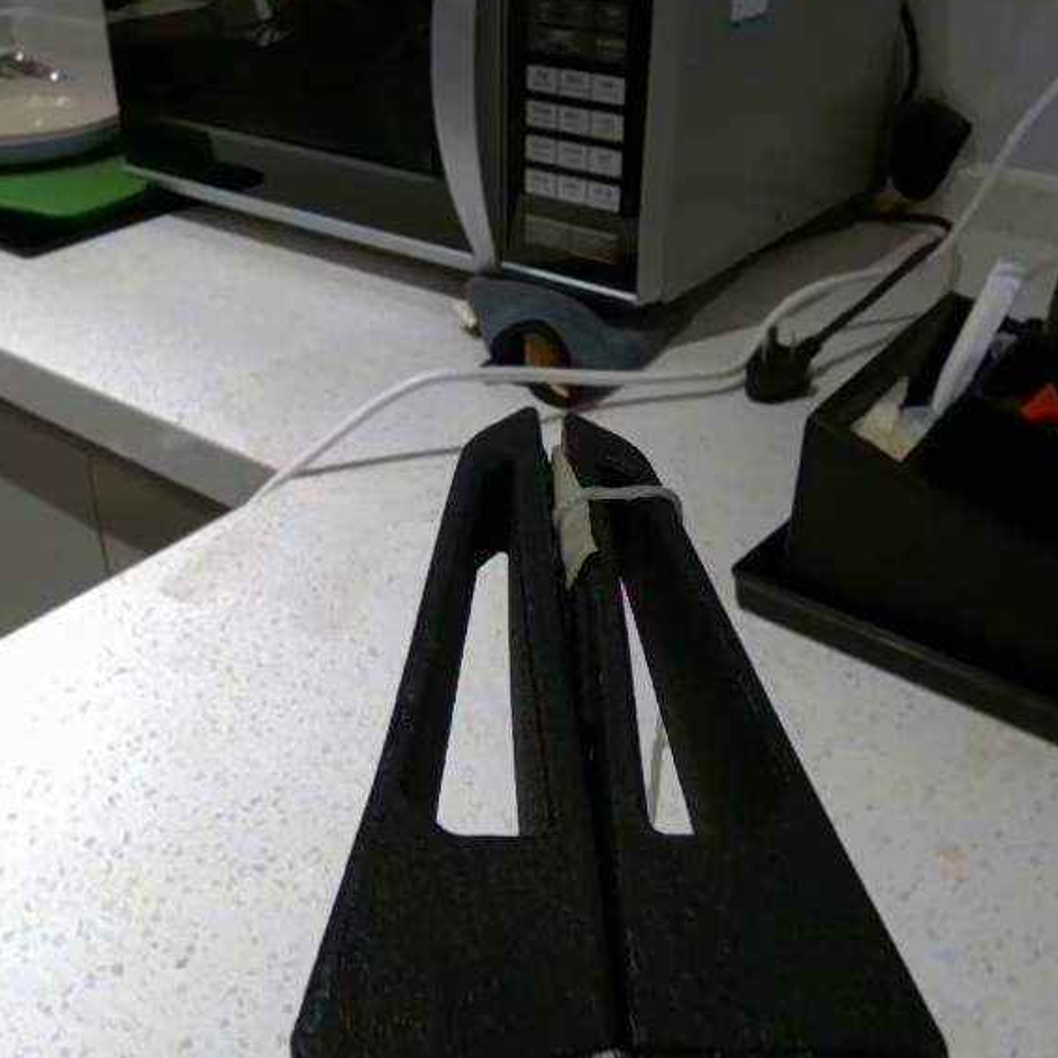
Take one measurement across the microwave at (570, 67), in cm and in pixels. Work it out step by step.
True size ≈ 56.0 cm
Edge pixels: (113, 67), (891, 67)
Size in pixels = 891 − 113 = 778 px
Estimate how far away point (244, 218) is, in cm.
94.1
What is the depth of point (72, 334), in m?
0.774
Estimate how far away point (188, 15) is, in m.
0.835
